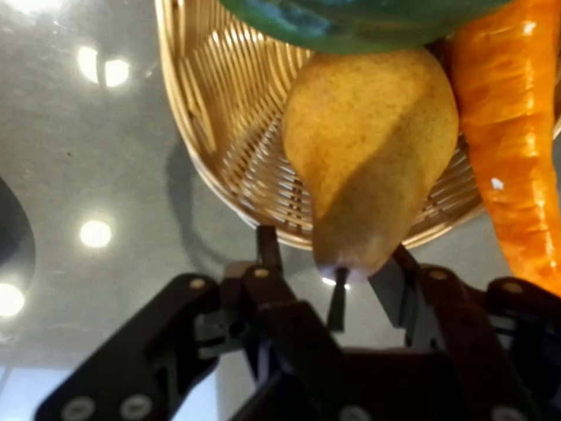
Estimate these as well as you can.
> Please compute the straight-line distance between the green pepper @ (360, 23) and the woven basket @ (184, 111). [cm]
6.2cm
> Estimate how far from the lens the spot at (338, 61) is. [cm]
14.9cm
> How far away does the woven basket @ (184, 111) sit from the point where this was shot in cm?
14.6cm
> Could you estimate how far the orange carrot @ (512, 146) is from the camera in cm?
14.5cm
> If I'm looking through this camera, how far away is the spot at (131, 208) in cm?
22.4cm
> Which is nearest the camera out of the green pepper @ (360, 23) and the spot at (318, 54)?
The green pepper @ (360, 23)
> is the spot at (337, 97) further away than 7cm from cam
(Y/N)
Y
> What is the distance between the camera and the spot at (519, 95) in cm?
14.2cm
